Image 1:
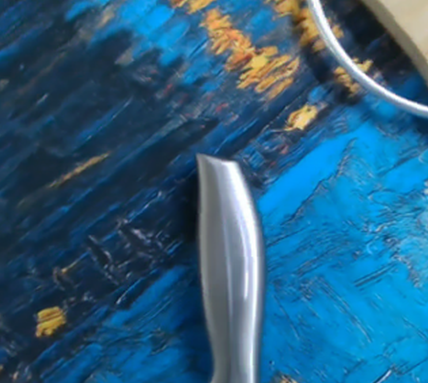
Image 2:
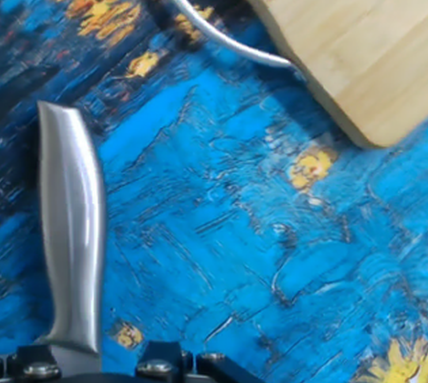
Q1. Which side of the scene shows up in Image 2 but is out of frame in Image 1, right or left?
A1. Right.

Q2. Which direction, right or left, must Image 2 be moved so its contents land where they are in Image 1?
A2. Right.

